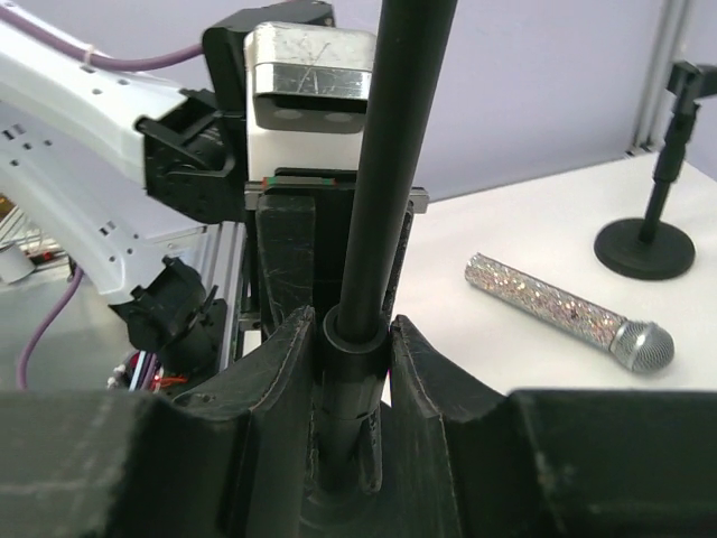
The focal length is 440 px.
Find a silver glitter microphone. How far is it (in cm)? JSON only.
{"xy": [566, 308], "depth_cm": 46.5}
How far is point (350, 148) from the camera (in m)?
0.178
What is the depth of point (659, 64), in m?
0.685
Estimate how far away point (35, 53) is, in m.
0.275
